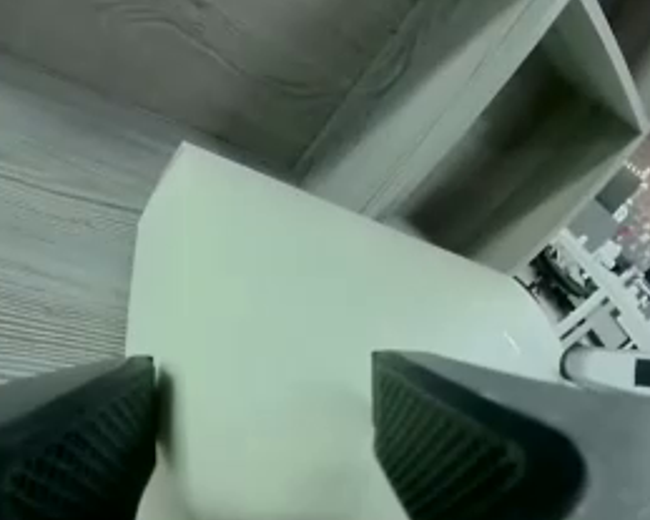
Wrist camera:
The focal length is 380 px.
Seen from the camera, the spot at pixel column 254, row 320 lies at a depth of 0.10 meters.
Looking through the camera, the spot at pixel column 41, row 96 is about 0.20 meters away.
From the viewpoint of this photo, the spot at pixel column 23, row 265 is 0.14 meters away.
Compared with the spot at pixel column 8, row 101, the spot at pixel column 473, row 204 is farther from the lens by 0.33 meters.
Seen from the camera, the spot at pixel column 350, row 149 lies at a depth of 0.33 meters.
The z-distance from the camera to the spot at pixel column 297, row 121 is 0.35 meters.
